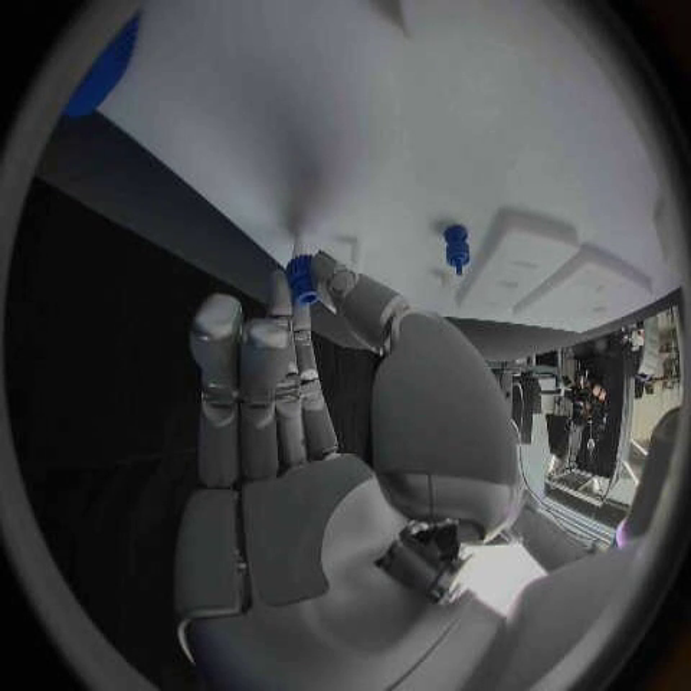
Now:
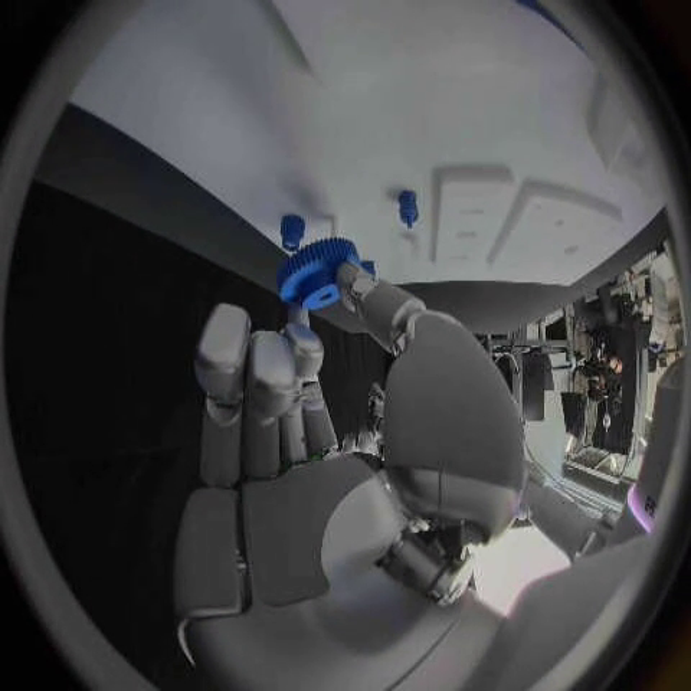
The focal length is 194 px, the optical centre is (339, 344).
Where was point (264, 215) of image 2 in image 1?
[268, 231]
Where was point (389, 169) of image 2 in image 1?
[447, 198]
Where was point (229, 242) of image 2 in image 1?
[222, 252]
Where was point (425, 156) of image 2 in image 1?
[496, 194]
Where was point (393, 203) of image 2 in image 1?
[440, 240]
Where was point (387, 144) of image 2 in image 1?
[457, 167]
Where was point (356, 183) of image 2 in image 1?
[399, 207]
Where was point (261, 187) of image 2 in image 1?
[268, 192]
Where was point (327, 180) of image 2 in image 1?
[362, 196]
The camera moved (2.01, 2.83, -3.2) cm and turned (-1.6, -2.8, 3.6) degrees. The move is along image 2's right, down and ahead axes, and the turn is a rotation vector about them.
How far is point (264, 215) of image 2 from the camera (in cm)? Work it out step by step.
Match in image 1: (268, 231)
Lens distortion: too large to triangulate
Estimated depth ≈ 15.0 cm
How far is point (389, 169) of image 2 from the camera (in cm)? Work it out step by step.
Match in image 1: (447, 198)
Lens distortion: too large to triangulate
Estimated depth ≈ 10.3 cm
